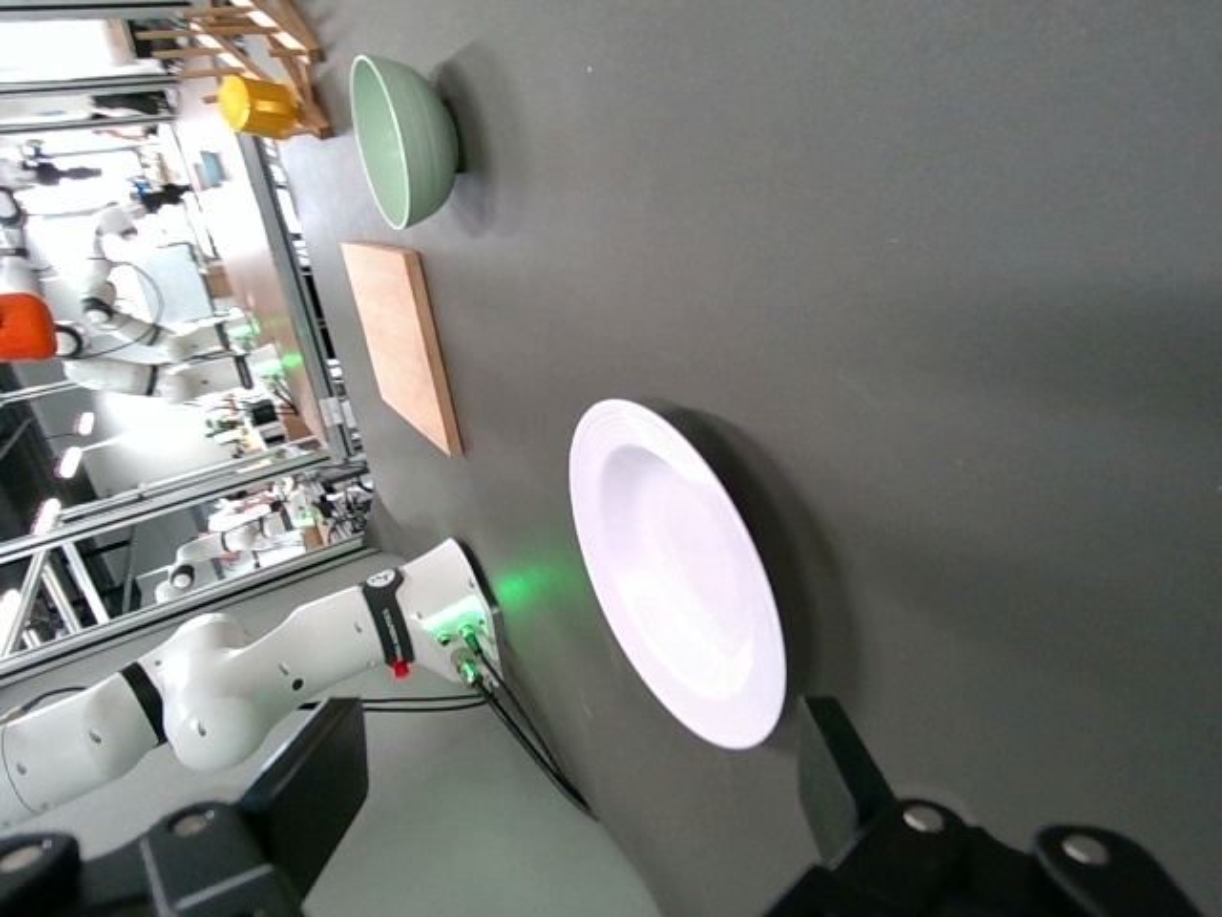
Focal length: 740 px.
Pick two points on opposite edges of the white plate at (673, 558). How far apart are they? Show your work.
Actual span ≈ 21.0 cm
Edge pixels: (608, 401), (745, 745)
Span in pixels = sqrt((745 - 608)^2 + (745 - 401)^2) = 370 px
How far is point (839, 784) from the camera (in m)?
0.12
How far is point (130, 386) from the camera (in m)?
2.41
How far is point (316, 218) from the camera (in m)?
1.21
